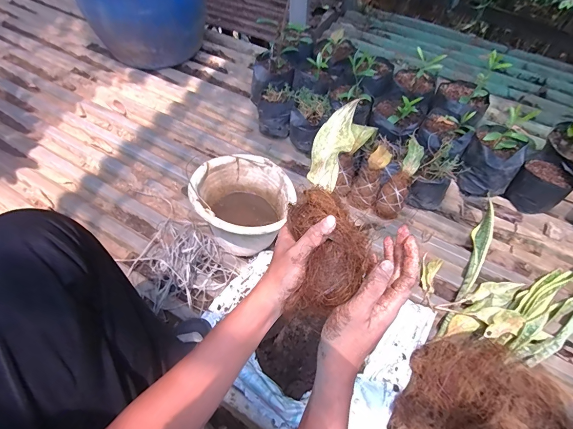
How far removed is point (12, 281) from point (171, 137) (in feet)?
2.827

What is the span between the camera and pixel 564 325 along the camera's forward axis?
0.762m

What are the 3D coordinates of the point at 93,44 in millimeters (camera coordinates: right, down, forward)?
(-816, -721, 1410)

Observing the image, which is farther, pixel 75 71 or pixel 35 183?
pixel 75 71

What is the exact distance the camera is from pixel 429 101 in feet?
3.302

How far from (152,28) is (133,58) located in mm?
181

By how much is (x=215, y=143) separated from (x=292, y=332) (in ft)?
2.249

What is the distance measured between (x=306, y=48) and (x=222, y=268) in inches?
32.41

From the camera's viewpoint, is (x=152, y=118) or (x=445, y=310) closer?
(x=445, y=310)

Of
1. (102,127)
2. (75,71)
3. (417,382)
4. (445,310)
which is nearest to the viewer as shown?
(417,382)

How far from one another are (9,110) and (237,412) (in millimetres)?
1287

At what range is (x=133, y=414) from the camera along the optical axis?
1.214 feet

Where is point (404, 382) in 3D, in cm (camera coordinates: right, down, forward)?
(23.3, 33.1, 65.5)

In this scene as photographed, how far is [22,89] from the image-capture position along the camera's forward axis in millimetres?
1227

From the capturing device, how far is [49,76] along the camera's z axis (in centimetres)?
127.4

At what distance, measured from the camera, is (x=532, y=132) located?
1188 mm

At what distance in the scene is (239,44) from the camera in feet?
4.710

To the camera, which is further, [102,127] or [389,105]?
[102,127]

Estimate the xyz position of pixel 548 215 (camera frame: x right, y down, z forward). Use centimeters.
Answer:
(75.3, 0.2, 95.5)

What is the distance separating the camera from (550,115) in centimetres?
117.5

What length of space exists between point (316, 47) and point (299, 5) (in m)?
0.198

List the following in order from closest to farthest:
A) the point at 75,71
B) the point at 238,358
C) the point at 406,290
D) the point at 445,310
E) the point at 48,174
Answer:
the point at 406,290 < the point at 238,358 < the point at 445,310 < the point at 48,174 < the point at 75,71

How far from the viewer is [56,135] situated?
110.3 centimetres
